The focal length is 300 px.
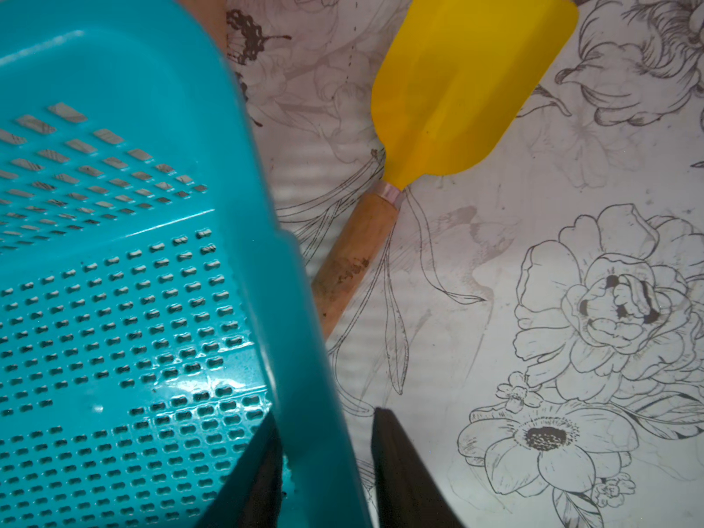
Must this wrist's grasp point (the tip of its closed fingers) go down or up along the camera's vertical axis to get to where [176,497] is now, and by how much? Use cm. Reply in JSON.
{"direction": "down", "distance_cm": 8.2}

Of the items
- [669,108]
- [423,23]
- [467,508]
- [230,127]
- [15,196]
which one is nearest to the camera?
[230,127]

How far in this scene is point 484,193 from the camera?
6.65 inches

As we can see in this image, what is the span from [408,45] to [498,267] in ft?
0.39

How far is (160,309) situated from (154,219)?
4.7 centimetres

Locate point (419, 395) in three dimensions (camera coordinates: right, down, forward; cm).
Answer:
(4.0, 7.4, 18.5)

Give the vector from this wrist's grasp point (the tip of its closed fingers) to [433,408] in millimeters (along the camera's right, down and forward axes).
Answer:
(56, 33, 91)

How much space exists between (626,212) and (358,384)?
6.78 inches

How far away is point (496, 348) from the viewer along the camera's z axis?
181 mm

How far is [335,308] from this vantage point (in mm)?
149

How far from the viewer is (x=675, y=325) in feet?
0.59

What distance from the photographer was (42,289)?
0.520 ft

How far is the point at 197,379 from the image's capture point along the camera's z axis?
163 millimetres

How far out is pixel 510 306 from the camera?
178 millimetres

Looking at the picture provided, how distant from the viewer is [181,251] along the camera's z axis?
0.15 metres

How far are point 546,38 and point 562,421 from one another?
19.2 centimetres

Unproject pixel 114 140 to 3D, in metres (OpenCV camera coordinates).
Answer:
(-0.080, -0.039, 0.093)

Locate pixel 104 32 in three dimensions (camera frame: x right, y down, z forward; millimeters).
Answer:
(-53, -46, 59)

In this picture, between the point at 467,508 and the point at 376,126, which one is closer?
the point at 376,126

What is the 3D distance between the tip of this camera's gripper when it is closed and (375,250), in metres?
0.08

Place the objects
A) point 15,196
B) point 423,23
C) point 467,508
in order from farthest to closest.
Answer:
point 467,508 > point 423,23 > point 15,196

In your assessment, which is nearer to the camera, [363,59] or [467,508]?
[363,59]

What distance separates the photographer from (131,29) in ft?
0.19

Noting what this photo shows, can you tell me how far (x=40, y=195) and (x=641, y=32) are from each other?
11.31 inches

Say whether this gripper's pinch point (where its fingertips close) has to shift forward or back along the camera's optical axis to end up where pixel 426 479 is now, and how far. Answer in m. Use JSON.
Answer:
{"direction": "back", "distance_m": 0.027}

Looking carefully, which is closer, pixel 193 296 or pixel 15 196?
pixel 15 196

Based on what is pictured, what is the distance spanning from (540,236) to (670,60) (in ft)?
0.32
